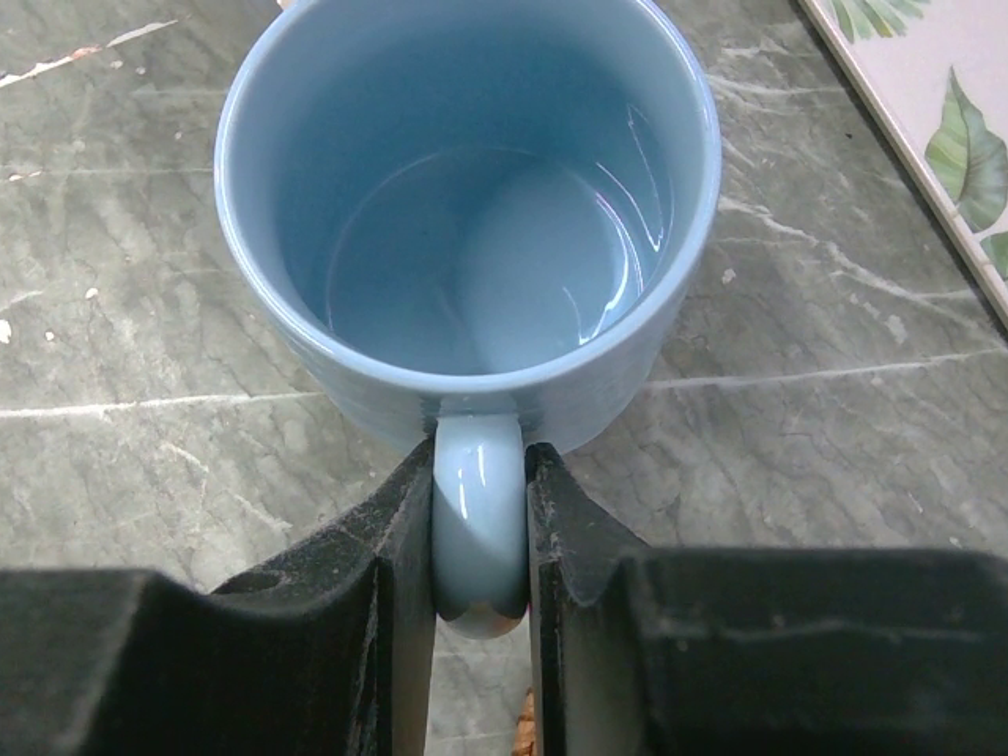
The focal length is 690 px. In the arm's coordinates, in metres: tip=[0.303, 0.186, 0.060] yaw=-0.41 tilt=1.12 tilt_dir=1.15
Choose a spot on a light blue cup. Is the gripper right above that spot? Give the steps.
Light blue cup: at (466, 148)
Spot straight below the gripper: (488, 460)
Gap right in the picture ≈ -0.008 m
Gap up in the picture ≈ 0.085 m
Picture right, in the arm's axes = (cos(yaw), sin(yaw)) = (cos(-0.41), sin(-0.41)) = (0.917, -0.399)
Picture up, in the arm's axes = (-sin(yaw), cos(yaw)) = (0.399, 0.917)
Move = gap right · picture right + gap up · picture up = -0.008 · (0.917, -0.399) + 0.085 · (0.399, 0.917) = (0.027, 0.081) m
Goal = tip + move = (0.303, 0.186) + (0.027, 0.081) = (0.330, 0.267) m
Length of the move = √(0.027² + 0.081²) = 0.085 m
Lined up (within 0.02 m)? 0.085 ≥ 0.02, so no
